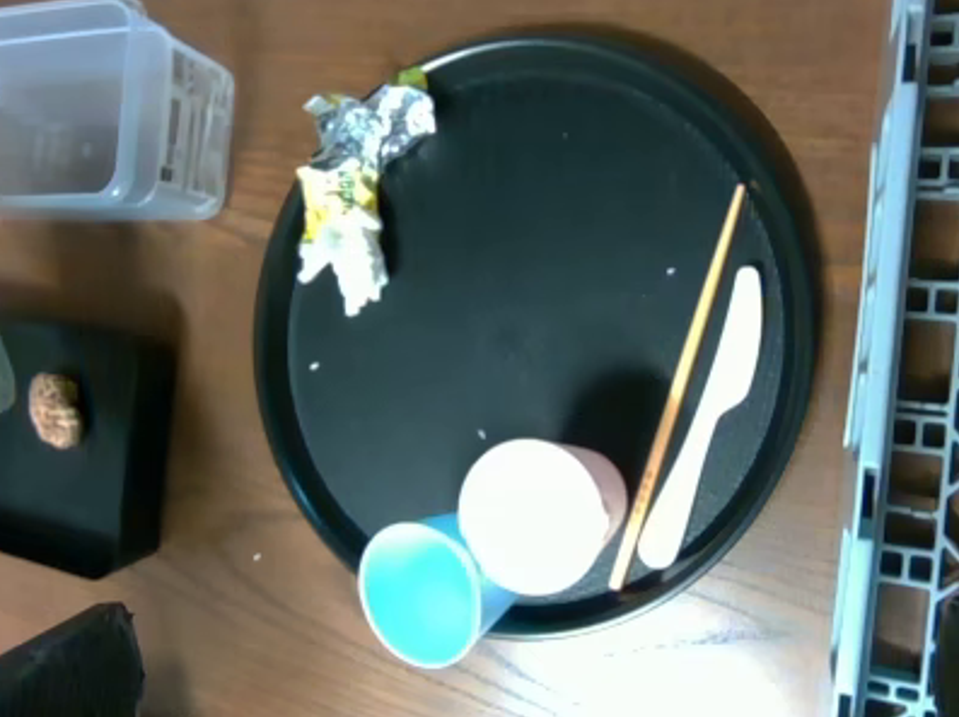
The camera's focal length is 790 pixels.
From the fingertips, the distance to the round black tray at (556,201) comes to 0.407 m.
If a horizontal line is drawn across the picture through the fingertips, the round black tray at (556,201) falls above it.
